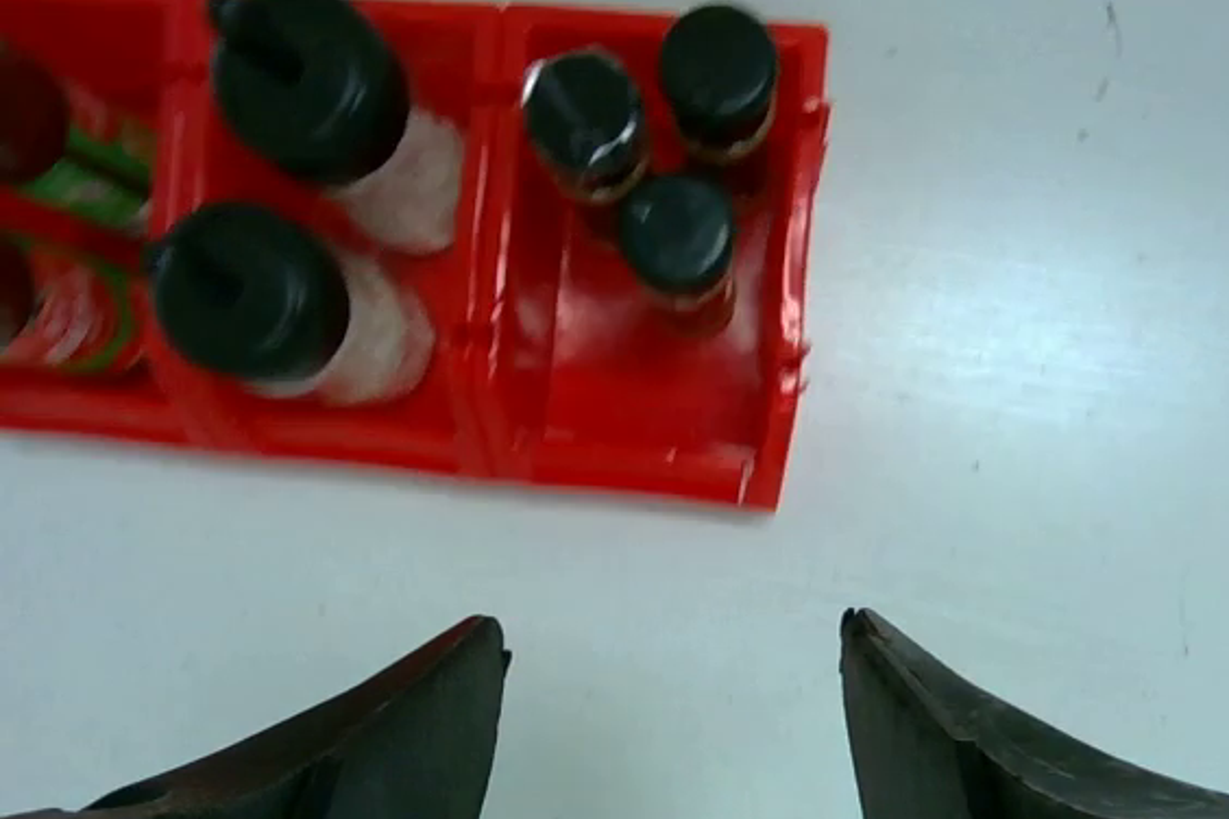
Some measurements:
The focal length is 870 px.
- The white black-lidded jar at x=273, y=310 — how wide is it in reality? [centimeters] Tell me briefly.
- I'd estimate 5.7 centimeters.
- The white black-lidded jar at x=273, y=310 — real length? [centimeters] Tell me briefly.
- 11.4 centimeters, roughly.
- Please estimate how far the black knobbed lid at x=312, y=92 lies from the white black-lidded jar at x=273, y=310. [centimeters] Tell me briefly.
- It comes to 7.4 centimeters.
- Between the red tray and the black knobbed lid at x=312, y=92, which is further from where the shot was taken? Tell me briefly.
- The farther one is the red tray.
